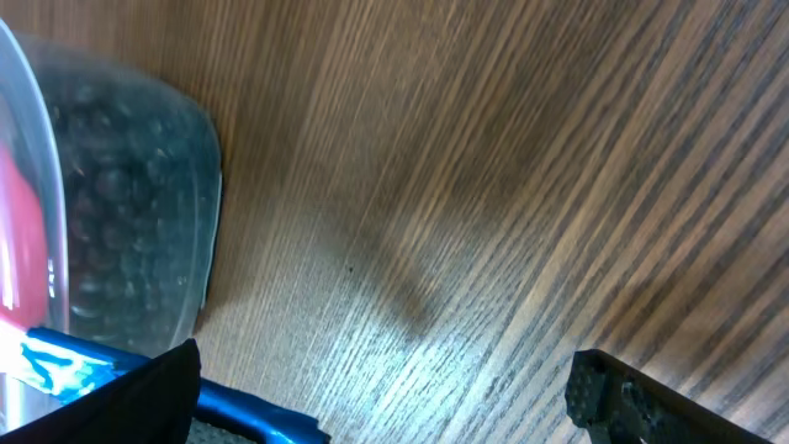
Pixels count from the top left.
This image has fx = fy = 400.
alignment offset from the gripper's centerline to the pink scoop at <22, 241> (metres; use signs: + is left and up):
+0.090, +0.027
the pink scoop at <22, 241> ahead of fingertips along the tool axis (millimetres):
13
